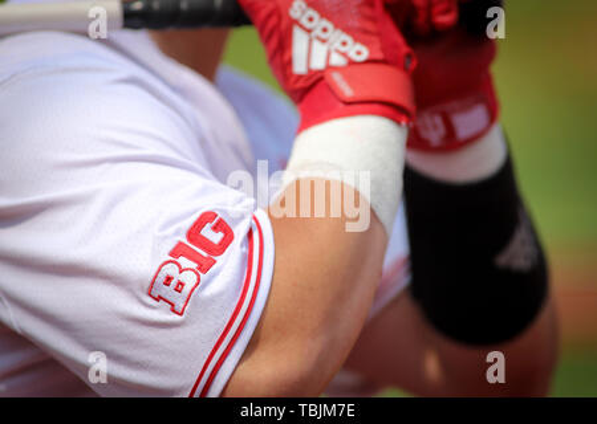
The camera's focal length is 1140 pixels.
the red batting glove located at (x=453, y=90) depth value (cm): 92.3
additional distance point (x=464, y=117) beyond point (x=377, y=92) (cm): 13.6
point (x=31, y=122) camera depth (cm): 78.1
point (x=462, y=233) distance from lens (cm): 103.9
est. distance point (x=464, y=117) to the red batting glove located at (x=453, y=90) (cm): 3.2
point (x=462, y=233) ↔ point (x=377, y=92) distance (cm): 26.9
